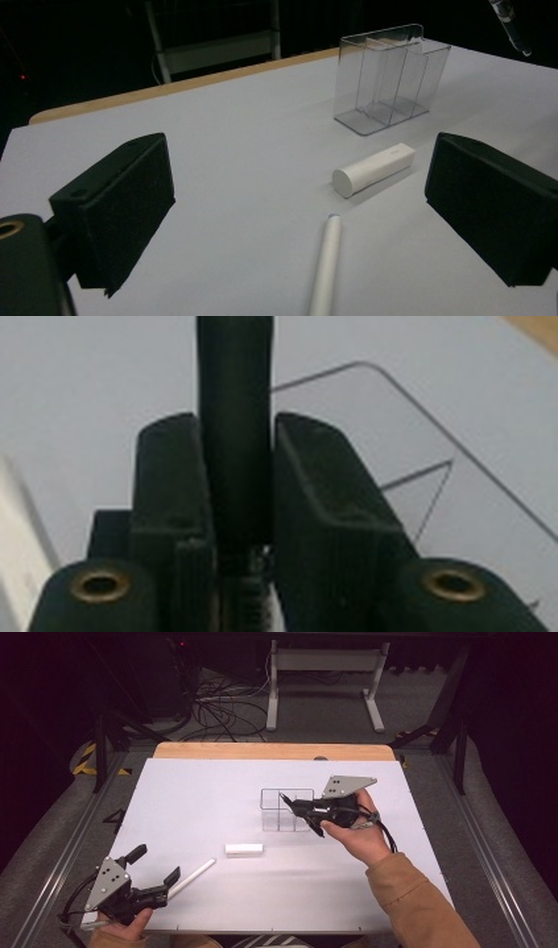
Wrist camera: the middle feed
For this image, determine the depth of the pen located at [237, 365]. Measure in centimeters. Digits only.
9.3
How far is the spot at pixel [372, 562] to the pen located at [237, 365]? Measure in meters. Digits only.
0.033
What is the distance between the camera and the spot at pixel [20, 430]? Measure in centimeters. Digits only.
32.6
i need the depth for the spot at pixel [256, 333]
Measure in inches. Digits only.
3.6
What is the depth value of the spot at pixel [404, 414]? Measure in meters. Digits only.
0.377
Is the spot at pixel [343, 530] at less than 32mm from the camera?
no
